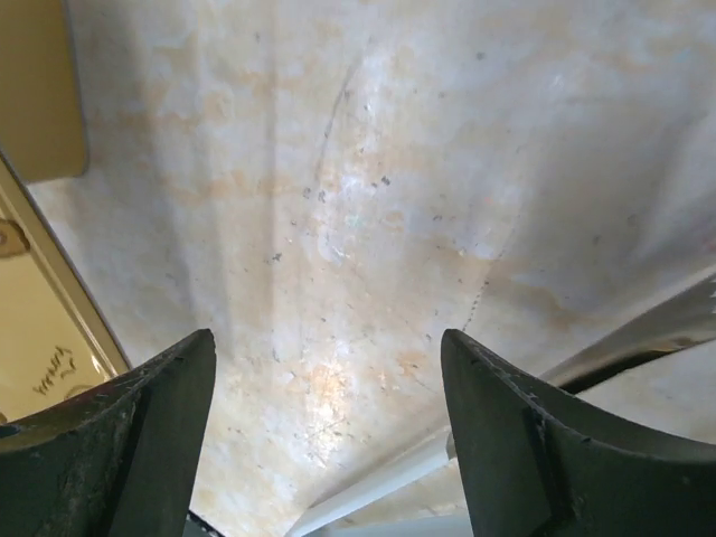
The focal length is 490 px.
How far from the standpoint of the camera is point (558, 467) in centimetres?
7.3

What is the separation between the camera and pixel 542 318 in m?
0.158

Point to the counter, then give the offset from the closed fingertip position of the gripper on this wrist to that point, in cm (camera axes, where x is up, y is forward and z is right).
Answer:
(370, 201), offset (4.5, 2.6, 1.4)

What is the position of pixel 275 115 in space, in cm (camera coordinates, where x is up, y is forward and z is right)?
(5.8, 18.2, -3.1)

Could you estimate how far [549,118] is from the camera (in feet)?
0.447

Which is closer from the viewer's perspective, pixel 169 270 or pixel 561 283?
pixel 561 283

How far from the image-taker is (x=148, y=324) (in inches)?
11.11

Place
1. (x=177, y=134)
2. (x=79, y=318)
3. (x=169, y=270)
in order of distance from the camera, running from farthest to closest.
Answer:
(x=169, y=270) > (x=177, y=134) > (x=79, y=318)

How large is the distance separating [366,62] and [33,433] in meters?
0.137

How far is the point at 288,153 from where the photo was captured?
0.186 m

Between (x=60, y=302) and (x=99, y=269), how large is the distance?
12.6 centimetres

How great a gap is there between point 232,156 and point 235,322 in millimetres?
84

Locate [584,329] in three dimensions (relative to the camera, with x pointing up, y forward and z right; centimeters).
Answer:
(-1.9, 15.2, 7.0)

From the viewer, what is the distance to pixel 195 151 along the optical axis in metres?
0.211

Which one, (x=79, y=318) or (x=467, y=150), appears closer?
(x=467, y=150)

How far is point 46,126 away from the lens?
227 mm

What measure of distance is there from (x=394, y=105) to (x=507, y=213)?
1.97 inches

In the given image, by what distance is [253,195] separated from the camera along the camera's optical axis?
203 millimetres
